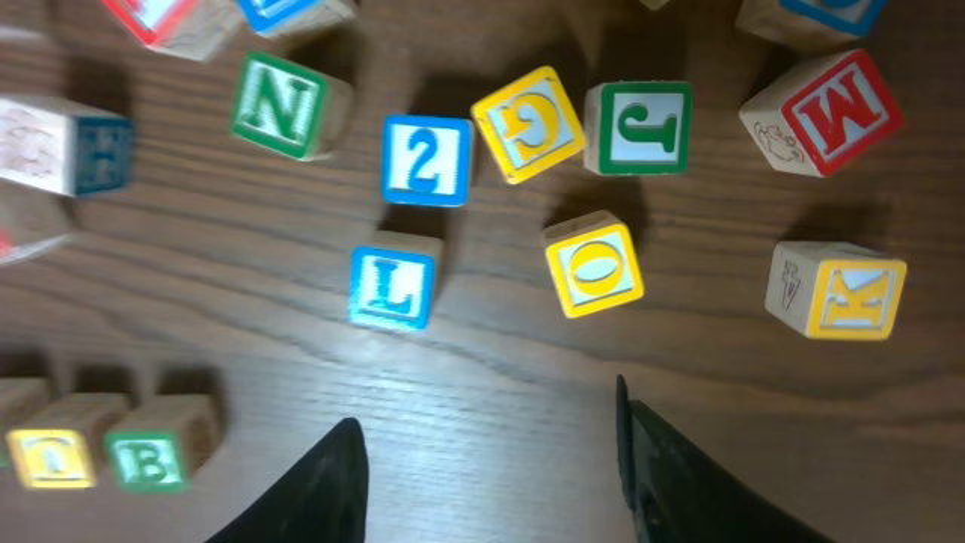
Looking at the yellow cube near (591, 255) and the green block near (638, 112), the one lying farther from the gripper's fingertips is the green block.
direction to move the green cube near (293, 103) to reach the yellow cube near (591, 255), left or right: right
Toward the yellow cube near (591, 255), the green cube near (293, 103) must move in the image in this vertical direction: down.
